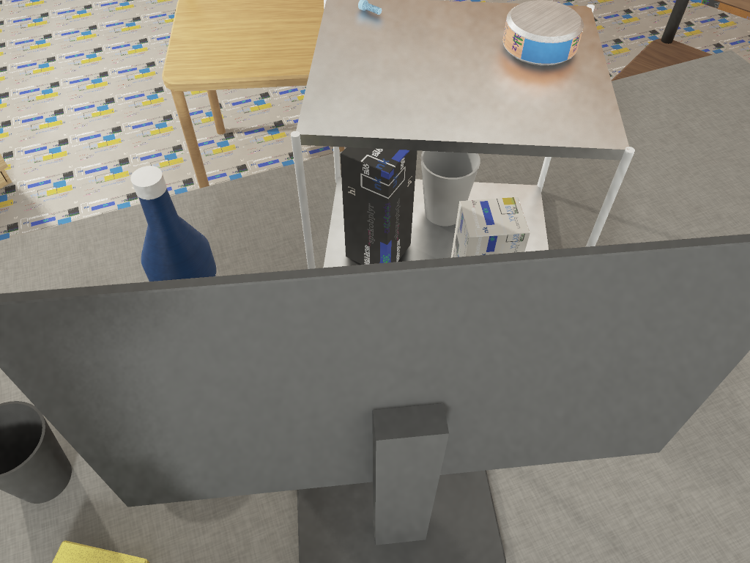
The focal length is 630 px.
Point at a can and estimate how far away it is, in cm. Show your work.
Position in the image: (543, 32)
Opposite edges: (505, 25), (579, 40)
Size in pixels = √((579 - 505)² + (40 - 25)²) = 76 px
Real size ≈ 8.2 cm
Distance from the camera = focal length × real size / size in pixels = 630 × 8.2 / 76 = 68.0 cm
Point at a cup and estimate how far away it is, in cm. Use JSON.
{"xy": [43, 462], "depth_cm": 66.1}
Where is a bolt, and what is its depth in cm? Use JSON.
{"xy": [368, 6], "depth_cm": 76.4}
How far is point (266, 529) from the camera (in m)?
0.70
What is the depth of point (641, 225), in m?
0.98
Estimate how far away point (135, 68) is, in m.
2.29
